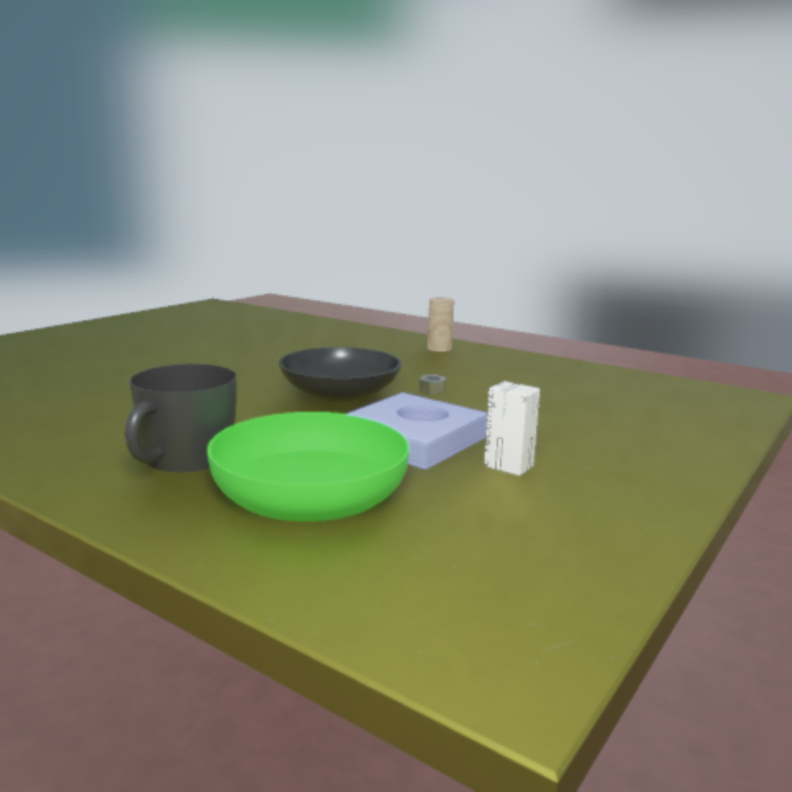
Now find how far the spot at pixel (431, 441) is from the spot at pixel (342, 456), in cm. 7
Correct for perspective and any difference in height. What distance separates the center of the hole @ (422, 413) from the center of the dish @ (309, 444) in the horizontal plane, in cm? 14
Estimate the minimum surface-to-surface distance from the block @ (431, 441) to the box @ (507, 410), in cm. 3
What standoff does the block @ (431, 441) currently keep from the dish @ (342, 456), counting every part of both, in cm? 1
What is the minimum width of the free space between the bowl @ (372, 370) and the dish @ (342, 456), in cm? 10
